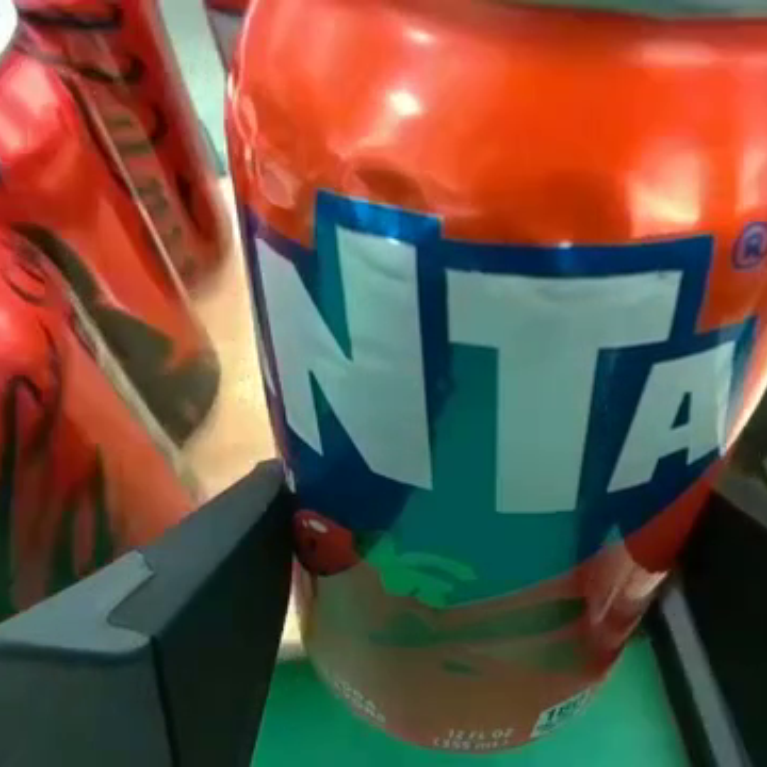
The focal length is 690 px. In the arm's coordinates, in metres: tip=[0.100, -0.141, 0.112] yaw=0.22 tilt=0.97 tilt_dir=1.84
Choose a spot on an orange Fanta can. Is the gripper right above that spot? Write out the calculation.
Orange Fanta can: pixel (544, 344)
Where the gripper would land: (500, 497)
Gap right in the picture ~ 0.002 m
Gap up in the picture ~ -0.013 m (measured in the arm's xy plane; from this camera angle, the point appears above the landing spot)
Picture right, in the arm's axes = (cos(yaw), sin(yaw)) = (cos(0.22), sin(0.22)) = (0.976, 0.218)
Picture up, in the arm's axes = (-sin(yaw), cos(yaw)) = (-0.218, 0.976)
Move = gap right * picture right + gap up * picture up = 0.002 * (0.976, 0.218) + (-0.013) * (-0.218, 0.976) = (0.005, -0.012) m
Goal = tip + move = (0.100, -0.141) + (0.005, -0.012) = (0.105, -0.153) m
Length of the move = sqrt(0.005**2 + (-0.012)**2) = 0.013 m
Lined up (within 0.02 m)? 0.013 < 0.02, so yes
